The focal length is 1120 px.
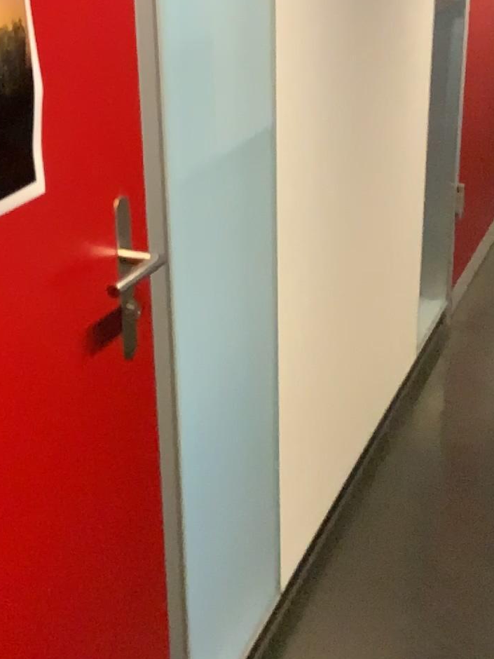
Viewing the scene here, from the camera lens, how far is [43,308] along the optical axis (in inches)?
52.4

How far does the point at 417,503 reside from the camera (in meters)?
2.89

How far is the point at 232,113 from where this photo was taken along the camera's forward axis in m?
1.89

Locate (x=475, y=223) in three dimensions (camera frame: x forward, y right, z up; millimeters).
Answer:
(4439, 903, 418)

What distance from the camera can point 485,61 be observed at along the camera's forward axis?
13.9 feet

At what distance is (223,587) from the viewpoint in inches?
83.6

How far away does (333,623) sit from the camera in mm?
2444

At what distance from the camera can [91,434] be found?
4.94ft

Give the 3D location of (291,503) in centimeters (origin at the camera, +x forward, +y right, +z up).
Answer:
(245, 10, -38)

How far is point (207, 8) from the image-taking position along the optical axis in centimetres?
172

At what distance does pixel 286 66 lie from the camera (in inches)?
82.0

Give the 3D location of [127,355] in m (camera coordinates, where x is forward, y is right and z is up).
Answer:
(1.59, -0.17, -0.04)
